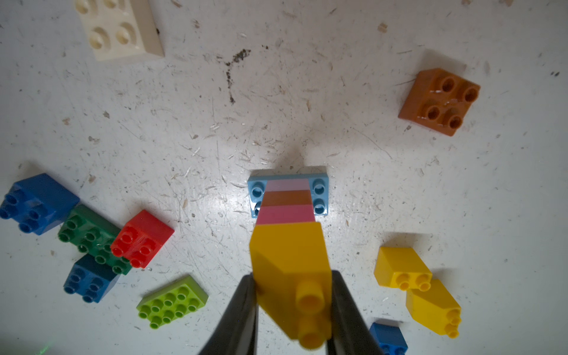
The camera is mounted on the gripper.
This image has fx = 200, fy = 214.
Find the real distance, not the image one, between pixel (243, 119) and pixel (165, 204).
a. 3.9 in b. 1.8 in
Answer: a. 3.9 in
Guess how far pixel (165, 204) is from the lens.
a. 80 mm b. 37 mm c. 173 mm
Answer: c. 173 mm
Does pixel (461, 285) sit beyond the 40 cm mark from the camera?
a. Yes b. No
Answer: b. No
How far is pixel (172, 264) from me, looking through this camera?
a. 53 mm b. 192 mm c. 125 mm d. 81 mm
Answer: b. 192 mm
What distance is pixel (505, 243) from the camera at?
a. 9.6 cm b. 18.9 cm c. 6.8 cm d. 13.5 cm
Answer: b. 18.9 cm
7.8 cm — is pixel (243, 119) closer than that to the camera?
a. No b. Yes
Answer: a. No
